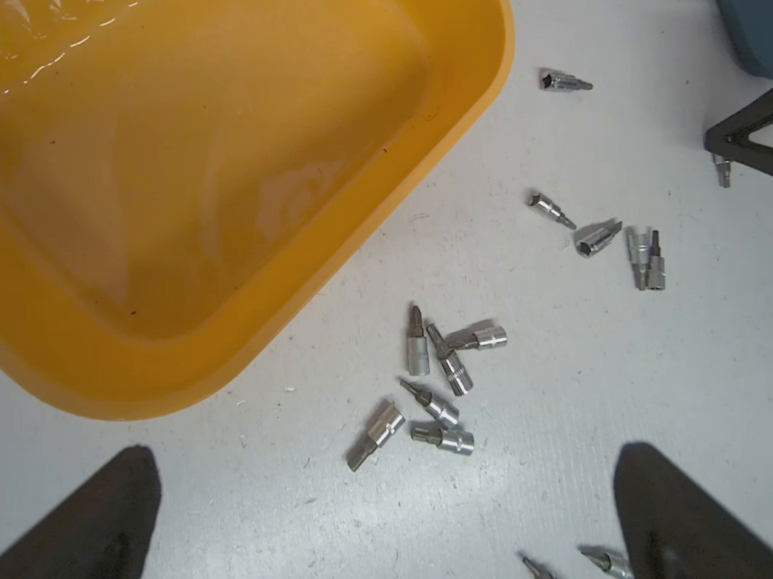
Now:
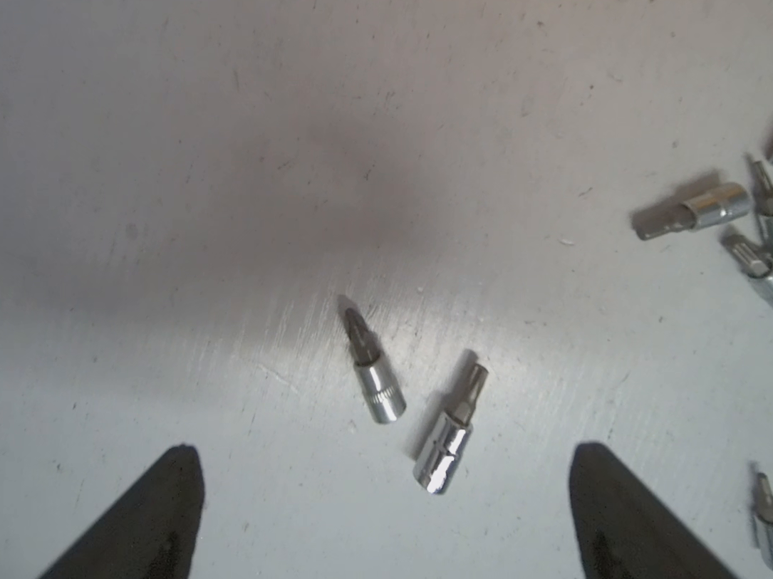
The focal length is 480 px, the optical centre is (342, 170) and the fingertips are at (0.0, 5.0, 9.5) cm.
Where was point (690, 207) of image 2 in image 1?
[371, 436]
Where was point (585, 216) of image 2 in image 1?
[314, 477]
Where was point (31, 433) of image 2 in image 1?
out of view
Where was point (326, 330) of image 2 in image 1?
out of view
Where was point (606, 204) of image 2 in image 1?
[324, 460]
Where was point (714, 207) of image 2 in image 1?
[383, 429]
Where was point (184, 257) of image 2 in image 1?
out of view
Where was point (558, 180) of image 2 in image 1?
[286, 466]
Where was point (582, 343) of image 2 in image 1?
[355, 554]
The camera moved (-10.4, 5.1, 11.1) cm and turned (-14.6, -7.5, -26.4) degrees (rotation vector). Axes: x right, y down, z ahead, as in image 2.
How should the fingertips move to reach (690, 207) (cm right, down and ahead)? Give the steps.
Match in image 1: (371, 436)
Lens distortion: small
Corrected for the turn = (371, 436) rotated by (14.6, 7.5, 26.4) degrees = (343, 297)
Shift in x = 343 - 690 = -347 px
Pixels from centre = 343 - 342 = 1 px
Depth = (focal length · move right - pixels from centre · move ahead) / shift = (480 · (-10.4) - 1 · 11.1) / (-347) = (-4992 - 11.1) / (-347) = -5003.1 / (-347) = 14.4 cm
Right of the camera = (x - centre x) · depth / focal length = (690 - 342) · 14.4 / 480 = 10.4 cm
Down from the camera = (y - centre y) · depth / focal length = (207 - 170) · 14.4 / 480 = 1.1 cm
From the fingertips = (right, down, depth) - fingertips = (10.4, 1.1, 14.4) - (0.0, 5.0, 9.5) = (10.4, -3.9, 4.9) cm
Between the fingers? no
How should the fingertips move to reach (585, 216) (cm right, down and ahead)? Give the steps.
Match in image 1: (314, 477)
Lens distortion: small
Corrected for the turn = (314, 477) rotated by (14.6, 7.5, 26.4) degrees = (283, 302)
Shift in x = 283 - 585 = -302 px
Pixels from centre = 283 - 342 = -59 px
Depth = (focal length · move right - pixels from centre · move ahead) / shift = (480 · (-10.4) - (-59) · 11.1) / (-302) = (-4992 - (-654.9)) / (-302) = -4337.1 / (-302) = 14.4 cm
Right of the camera = (x - centre x) · depth / focal length = (585 - 342) · 14.4 / 480 = 7.3 cm
Down from the camera = (y - centre y) · depth / focal length = (216 - 170) · 14.4 / 480 = 1.4 cm
From the fingertips = (right, down, depth) - fingertips = (7.3, 1.4, 14.4) - (0.0, 5.0, 9.5) = (7.3, -3.6, 4.9) cm
Between the fingers? no
